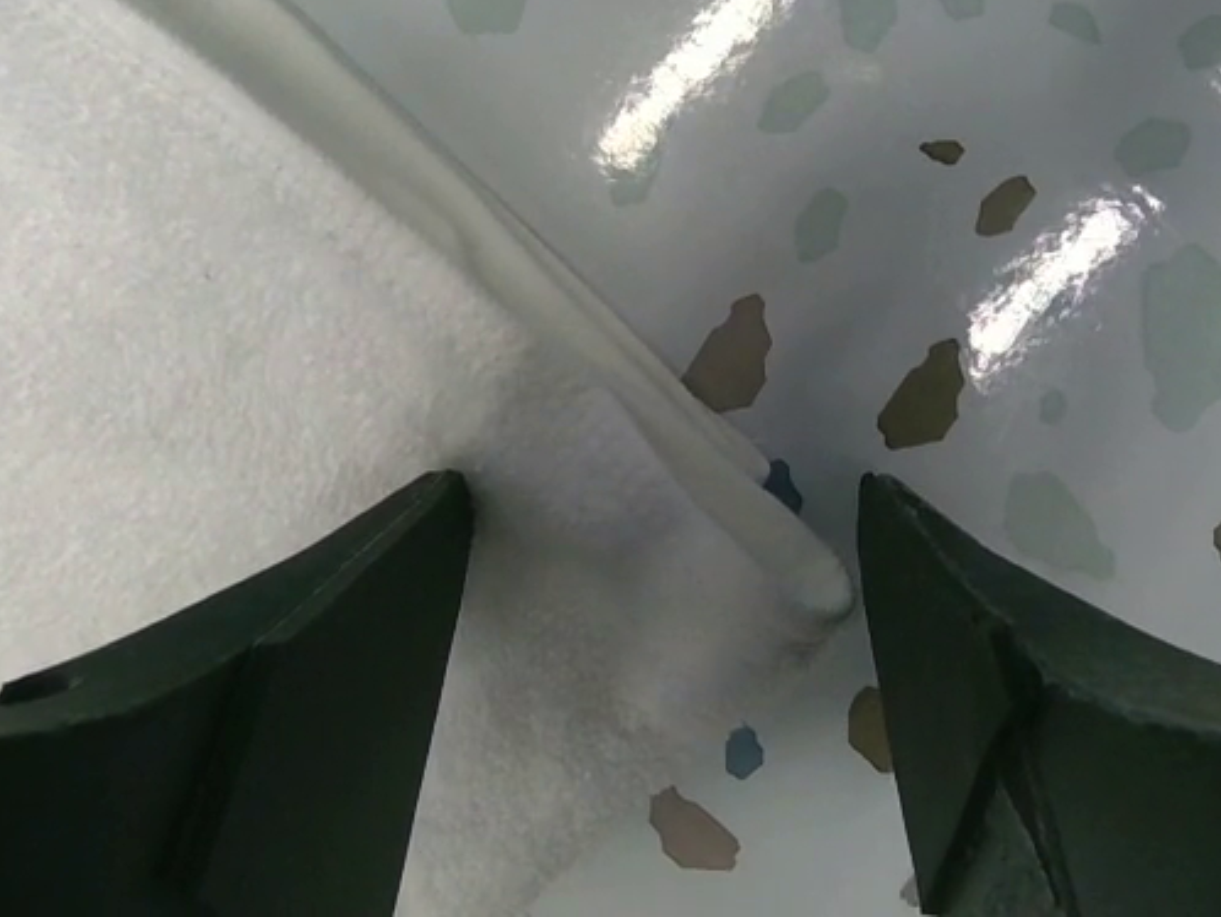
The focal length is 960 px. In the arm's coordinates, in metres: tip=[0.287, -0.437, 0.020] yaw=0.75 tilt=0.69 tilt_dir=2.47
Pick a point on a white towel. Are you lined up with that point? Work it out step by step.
White towel: at (214, 305)
Going straight down, the gripper lands at: (659, 494)
Error right in the image ≈ -0.063 m
Error up in the image ≈ 0.029 m
Image right, in the arm's axes = (cos(yaw), sin(yaw)) = (cos(0.75), sin(0.75)) = (0.732, 0.682)
Image up, in the arm's axes = (-sin(yaw), cos(yaw)) = (-0.682, 0.732)
Move = error right · image right + error up · image up = -0.063 · (0.732, 0.682) + 0.029 · (-0.682, 0.732) = (-0.066, -0.022) m
Target = tip + move = (0.287, -0.437) + (-0.066, -0.022) = (0.221, -0.459) m
Distance to move = √((-0.066)² + (-0.022)²) = 0.070 m
Lined up (within 0.02 m)? 0.070 ≥ 0.02, so no
